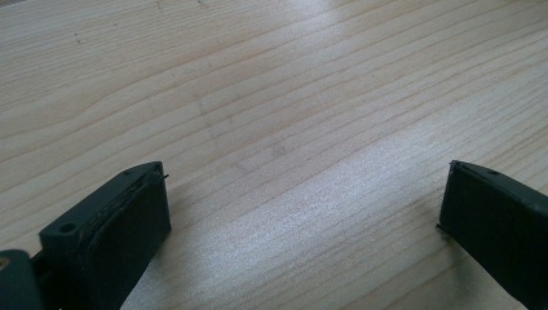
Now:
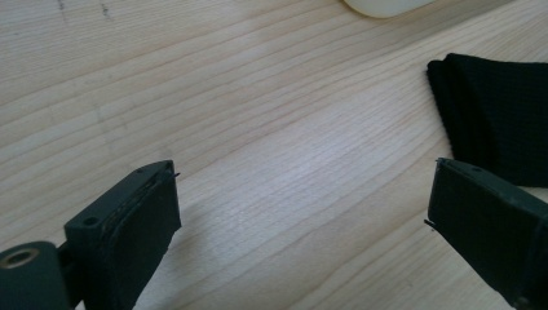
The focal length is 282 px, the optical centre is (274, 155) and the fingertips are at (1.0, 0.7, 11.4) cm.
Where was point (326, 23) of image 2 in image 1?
[446, 3]
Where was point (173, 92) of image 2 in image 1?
[280, 81]
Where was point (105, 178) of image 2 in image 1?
[213, 178]
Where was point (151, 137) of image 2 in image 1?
[261, 132]
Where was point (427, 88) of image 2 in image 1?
out of view
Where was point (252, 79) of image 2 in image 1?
[368, 67]
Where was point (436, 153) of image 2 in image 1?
out of view
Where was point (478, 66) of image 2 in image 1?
out of view
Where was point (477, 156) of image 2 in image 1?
out of view
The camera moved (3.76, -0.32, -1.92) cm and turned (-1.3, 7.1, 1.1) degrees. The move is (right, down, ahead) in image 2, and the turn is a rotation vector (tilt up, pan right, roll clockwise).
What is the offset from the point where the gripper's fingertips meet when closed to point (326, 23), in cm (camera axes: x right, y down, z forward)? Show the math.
Same point in image 1: (446, 3)
Lens distortion: small
Without the rotation = (446, 3) rotated by (1.3, -7.1, -1.1) degrees = (400, 2)
Parallax in x = 400 - 326 = 74 px
Pixels from centre = 400 - 274 = 126 px
Depth = (focal length * move right - pixels from centre * move ahead) / parallax = (282 * 3.76 - 126 * (-1.92)) / 74 = (1060.32 - (-241.92)) / 74 = 1302.24 / 74 = 17.6 cm
Right of the camera = (x - centre x) * depth / focal length = (326 - 274) * 17.6 / 282 = 3.2 cm
Down from the camera = (y - centre y) * depth / focal length = (23 - 155) * 17.6 / 282 = -8.2 cm
From the fingertips = (right, down, depth) - fingertips = (3.2, -8.2, 17.6) - (1.0, 0.7, 11.4) = (2.2, -8.9, 6.2) cm
Between the fingers? no
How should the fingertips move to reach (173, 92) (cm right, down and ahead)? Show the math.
Same point in image 1: (280, 81)
Lens distortion: small
Without the rotation = (280, 81) rotated by (1.3, -7.1, -1.1) degrees = (243, 74)
Parallax in x = 243 - 173 = 70 px
Pixels from centre = 243 - 274 = -31 px
Depth = (focal length * move right - pixels from centre * move ahead) / parallax = (282 * 3.76 - (-31) * (-1.92)) / 70 = (1060.32 - 59.52) / 70 = 1000.8 / 70 = 14.3 cm
Right of the camera = (x - centre x) * depth / focal length = (173 - 274) * 14.3 / 282 = -5.1 cm
Down from the camera = (y - centre y) * depth / focal length = (92 - 155) * 14.3 / 282 = -3.2 cm
From the fingertips = (right, down, depth) - fingertips = (-5.1, -3.2, 14.3) - (1.0, 0.7, 11.4) = (-6.1, -3.9, 2.9) cm
Between the fingers? no
